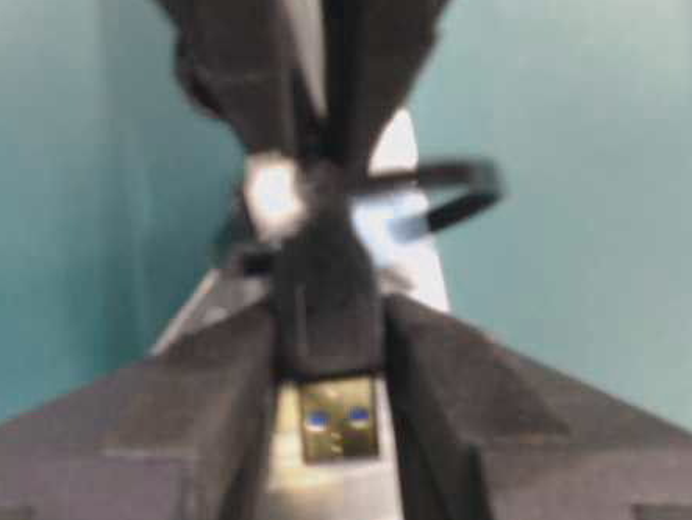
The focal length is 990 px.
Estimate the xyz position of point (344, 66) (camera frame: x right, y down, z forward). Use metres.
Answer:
(0.000, -0.028, 0.145)

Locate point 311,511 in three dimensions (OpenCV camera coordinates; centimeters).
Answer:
(-0.6, 4.5, 17.8)

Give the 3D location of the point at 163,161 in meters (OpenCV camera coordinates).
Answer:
(-0.039, -0.021, 0.210)

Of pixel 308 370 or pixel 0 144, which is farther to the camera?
pixel 0 144

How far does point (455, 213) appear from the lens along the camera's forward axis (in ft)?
0.56

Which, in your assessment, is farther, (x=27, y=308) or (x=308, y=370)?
(x=27, y=308)

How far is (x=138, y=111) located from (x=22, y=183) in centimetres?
2.9

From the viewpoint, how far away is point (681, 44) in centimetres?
23.4

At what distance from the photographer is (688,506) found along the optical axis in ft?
0.30

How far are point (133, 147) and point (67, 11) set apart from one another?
0.109 ft

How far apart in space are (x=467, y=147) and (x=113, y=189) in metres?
0.08

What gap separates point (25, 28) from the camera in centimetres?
21.1

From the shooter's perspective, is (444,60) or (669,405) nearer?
(669,405)

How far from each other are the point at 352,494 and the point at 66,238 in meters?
0.08

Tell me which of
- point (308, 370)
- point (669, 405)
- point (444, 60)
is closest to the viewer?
point (669, 405)

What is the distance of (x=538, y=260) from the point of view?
0.721 ft

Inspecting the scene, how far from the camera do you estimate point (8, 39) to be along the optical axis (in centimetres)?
21.0

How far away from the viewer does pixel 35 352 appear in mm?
199

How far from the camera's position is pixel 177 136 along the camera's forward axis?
0.21m

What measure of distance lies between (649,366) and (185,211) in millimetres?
106

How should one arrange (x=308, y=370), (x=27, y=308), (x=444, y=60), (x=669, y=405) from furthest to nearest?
(x=444, y=60), (x=27, y=308), (x=308, y=370), (x=669, y=405)

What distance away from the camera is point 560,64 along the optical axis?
0.23 metres

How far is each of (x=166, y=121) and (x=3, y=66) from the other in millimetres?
36
